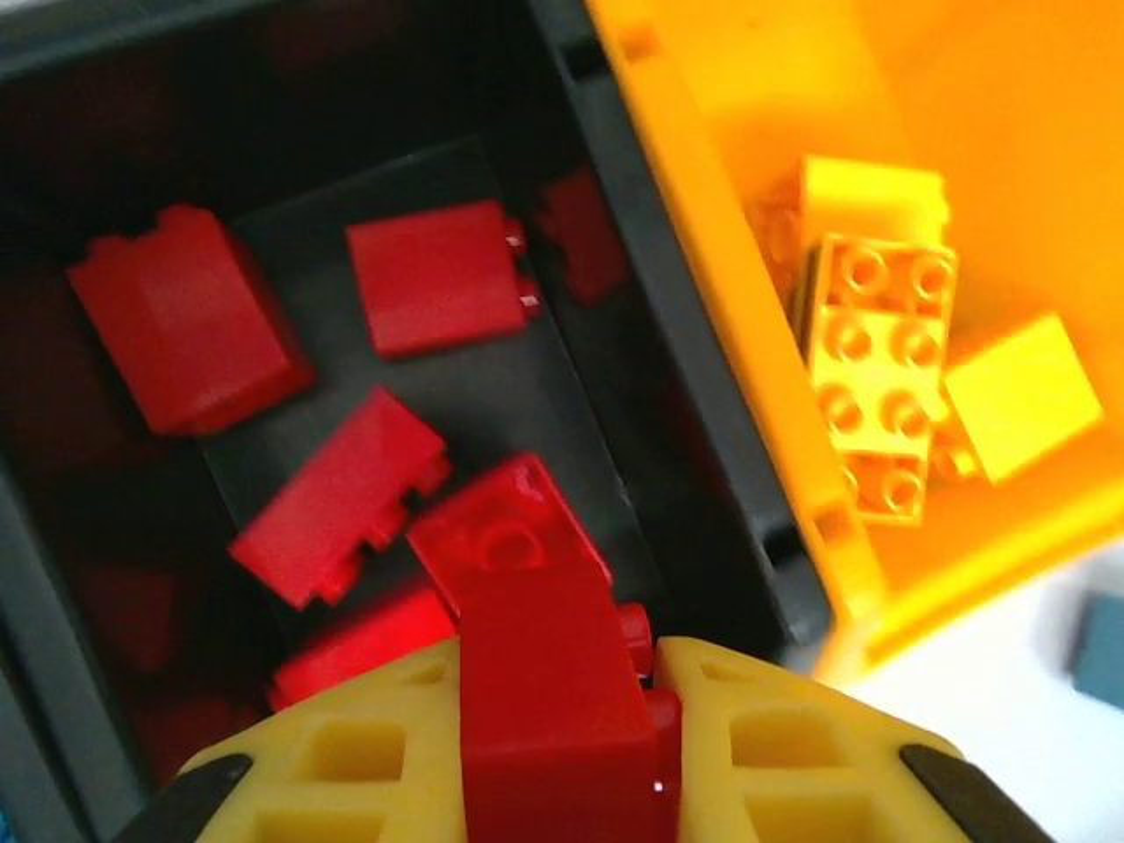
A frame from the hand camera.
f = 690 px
Q1. Suppose the arm on whichever side of the frame is closer handles the small blue brick at pixel (1098, 659). Is that the right-side arm?
A1. Yes.

Q2. Which side, left or right, should the arm veer to deliberately nudge the small blue brick at pixel (1098, 659)?
A2. Right.

Q3. If pixels are streamed from the bottom row upward, does the red lego at pixel (443, 285) arrive before the small blue brick at pixel (1098, 659)?
A3. No.

Q4. If you crop this photo from the top edge downward, is the small blue brick at pixel (1098, 659) the last of the two to be cut away, compared with the red lego at pixel (443, 285)?
A4. Yes.

